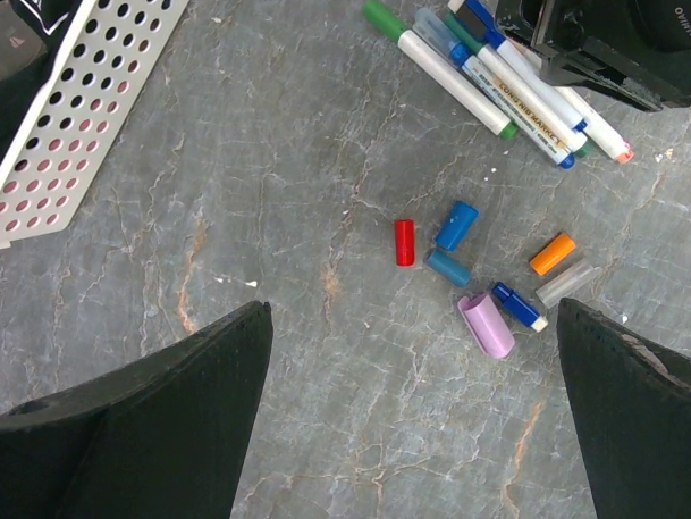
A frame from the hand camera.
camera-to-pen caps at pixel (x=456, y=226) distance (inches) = 12
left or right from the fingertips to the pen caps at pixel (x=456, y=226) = right
